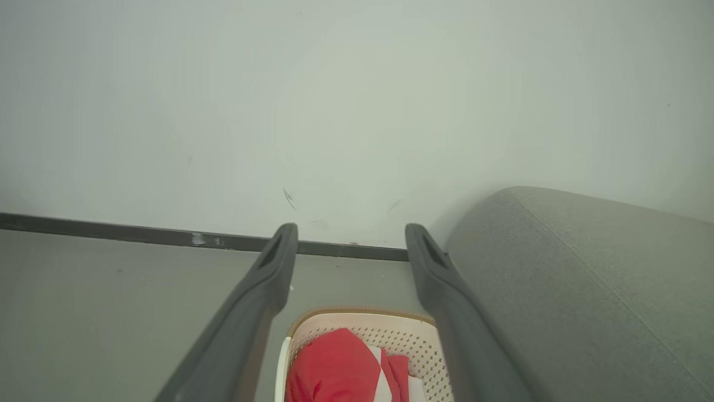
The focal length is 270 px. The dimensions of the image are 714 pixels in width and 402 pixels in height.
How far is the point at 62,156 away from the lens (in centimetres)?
47.9

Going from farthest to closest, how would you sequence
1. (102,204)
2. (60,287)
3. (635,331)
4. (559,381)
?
(102,204)
(60,287)
(559,381)
(635,331)

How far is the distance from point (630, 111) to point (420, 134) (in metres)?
0.50

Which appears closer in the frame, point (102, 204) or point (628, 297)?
point (628, 297)

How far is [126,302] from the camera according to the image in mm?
488

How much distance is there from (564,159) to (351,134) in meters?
0.53

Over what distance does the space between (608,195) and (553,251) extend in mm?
496

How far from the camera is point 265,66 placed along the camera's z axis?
450 mm

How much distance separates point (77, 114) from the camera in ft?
1.45

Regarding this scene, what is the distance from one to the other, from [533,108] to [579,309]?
1.283ft

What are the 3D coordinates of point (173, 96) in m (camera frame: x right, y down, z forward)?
(-0.308, -0.168, 0.454)

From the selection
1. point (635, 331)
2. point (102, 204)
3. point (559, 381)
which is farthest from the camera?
point (102, 204)

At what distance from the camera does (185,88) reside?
450 millimetres

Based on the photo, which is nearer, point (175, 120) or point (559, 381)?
point (559, 381)

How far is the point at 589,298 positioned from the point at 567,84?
1.360 ft

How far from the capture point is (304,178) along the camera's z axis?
592 millimetres

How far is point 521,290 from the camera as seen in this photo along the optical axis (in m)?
0.49

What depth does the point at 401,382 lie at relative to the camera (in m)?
0.47

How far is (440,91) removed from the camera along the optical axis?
51.9 cm

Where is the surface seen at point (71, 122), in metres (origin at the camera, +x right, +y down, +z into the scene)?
(-0.492, -0.126, 0.448)

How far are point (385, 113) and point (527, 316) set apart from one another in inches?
17.58

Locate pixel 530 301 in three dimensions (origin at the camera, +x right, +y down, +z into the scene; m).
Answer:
(0.305, 0.185, 0.472)

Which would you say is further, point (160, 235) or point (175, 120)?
point (160, 235)
